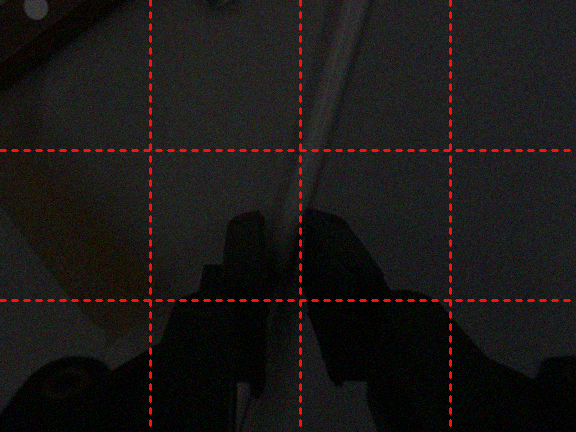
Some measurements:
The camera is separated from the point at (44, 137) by 107 millimetres.
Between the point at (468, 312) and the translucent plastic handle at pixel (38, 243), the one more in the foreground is the translucent plastic handle at pixel (38, 243).
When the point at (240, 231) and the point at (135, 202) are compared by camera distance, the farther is the point at (135, 202).
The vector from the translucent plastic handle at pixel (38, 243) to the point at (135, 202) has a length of 27 millimetres.
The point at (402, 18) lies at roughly 111 millimetres from the camera.
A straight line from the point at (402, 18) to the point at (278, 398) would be 112 millimetres long.
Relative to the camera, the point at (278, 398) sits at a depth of 112 millimetres.
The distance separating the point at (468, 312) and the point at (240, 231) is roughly 71 millimetres.
